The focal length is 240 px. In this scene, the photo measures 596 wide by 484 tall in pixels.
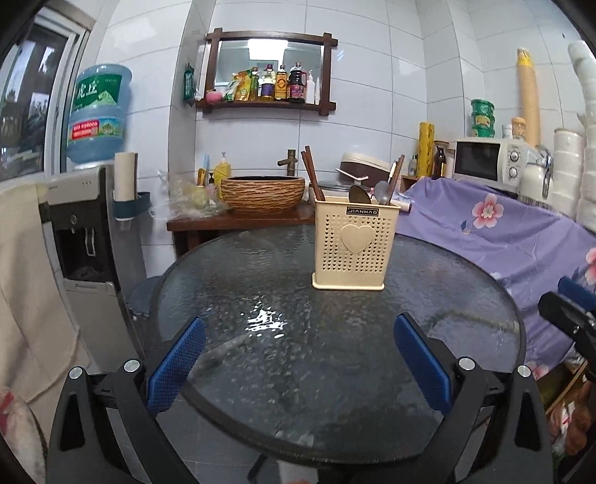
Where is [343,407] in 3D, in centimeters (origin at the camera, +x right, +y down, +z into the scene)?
(4.5, 16.2, 18.6)

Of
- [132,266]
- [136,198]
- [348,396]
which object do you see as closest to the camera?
[348,396]

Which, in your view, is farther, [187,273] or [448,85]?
[448,85]

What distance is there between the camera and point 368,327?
312 mm

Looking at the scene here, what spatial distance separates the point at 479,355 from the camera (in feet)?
0.742

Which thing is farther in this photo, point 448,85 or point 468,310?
point 448,85

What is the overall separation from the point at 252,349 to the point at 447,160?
1.348 m

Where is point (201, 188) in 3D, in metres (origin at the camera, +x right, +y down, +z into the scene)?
(-0.430, -0.239, 0.968)

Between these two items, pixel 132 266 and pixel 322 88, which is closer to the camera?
pixel 132 266

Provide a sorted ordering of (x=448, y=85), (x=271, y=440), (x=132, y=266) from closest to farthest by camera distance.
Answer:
(x=271, y=440), (x=132, y=266), (x=448, y=85)

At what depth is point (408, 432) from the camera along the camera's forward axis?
0.146 metres

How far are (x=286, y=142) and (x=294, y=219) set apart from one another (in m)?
0.593

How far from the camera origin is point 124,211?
2.106 feet

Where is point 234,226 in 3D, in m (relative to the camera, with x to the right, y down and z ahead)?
(-0.245, -0.061, 0.885)

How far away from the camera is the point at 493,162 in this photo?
0.757 metres

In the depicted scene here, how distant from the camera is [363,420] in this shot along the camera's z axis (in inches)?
6.65

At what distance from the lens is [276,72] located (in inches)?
41.52

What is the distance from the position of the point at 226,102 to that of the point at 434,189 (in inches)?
46.96

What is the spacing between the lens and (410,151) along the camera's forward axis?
137.1cm

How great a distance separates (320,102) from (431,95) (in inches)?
32.54

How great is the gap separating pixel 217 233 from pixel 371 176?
31.37 inches

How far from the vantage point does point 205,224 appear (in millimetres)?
867

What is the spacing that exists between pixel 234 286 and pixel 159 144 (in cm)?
75.9
